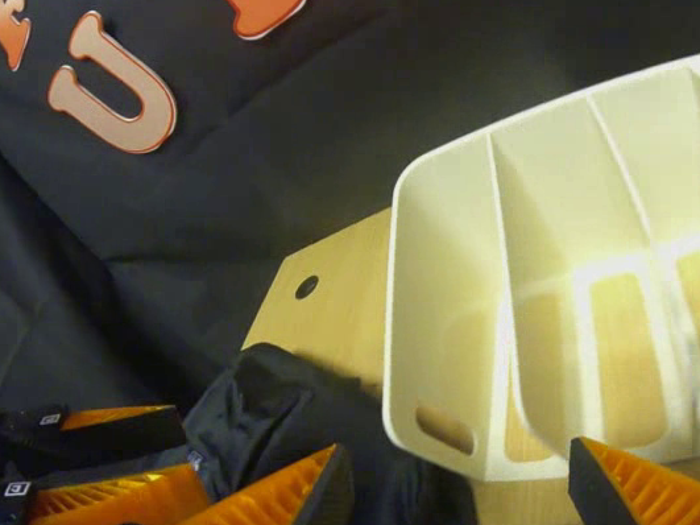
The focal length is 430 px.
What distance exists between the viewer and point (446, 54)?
1.531 feet

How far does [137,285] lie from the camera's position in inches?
40.10

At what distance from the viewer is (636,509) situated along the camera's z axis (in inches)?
2.82

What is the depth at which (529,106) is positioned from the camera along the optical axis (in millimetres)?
506

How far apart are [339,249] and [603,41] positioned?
564 mm

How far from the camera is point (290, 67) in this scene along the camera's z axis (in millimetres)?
526

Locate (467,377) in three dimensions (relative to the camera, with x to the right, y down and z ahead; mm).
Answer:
(84, 97, 292)

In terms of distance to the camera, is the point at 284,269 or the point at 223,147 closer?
the point at 223,147

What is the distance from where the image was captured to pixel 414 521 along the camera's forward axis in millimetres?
244

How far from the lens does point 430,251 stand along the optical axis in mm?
319

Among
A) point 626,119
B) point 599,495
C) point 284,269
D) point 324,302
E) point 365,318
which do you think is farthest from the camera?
point 284,269

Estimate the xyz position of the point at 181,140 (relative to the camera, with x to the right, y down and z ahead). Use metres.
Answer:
(-0.306, -0.240, 0.677)

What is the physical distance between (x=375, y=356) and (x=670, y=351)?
314mm

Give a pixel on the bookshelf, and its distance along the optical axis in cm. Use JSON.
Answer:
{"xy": [650, 244], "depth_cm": 29.7}

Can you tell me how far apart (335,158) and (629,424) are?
58.1 centimetres

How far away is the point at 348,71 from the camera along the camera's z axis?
0.518 metres

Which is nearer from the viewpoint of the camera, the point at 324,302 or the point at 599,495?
the point at 599,495

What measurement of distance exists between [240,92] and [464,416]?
568 millimetres
